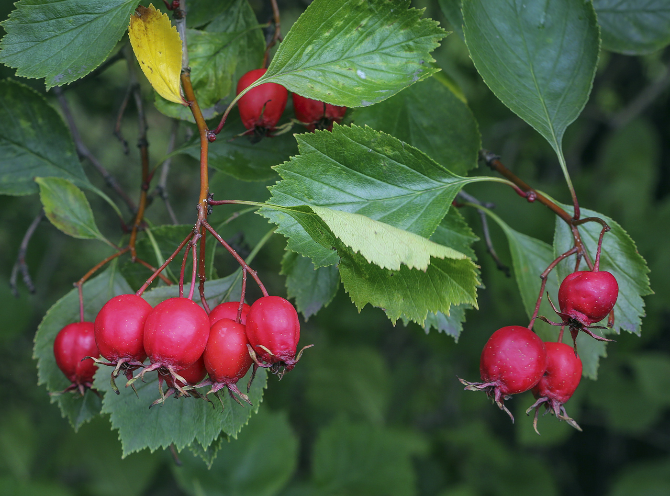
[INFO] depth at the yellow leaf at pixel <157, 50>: 146 mm.
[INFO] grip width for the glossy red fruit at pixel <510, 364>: 13 mm.
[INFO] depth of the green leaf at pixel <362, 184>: 152 mm.
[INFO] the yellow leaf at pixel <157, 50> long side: 21 mm.
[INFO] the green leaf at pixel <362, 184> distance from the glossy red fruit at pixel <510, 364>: 48 mm.
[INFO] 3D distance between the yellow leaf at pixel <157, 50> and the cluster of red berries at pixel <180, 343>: 61 mm.
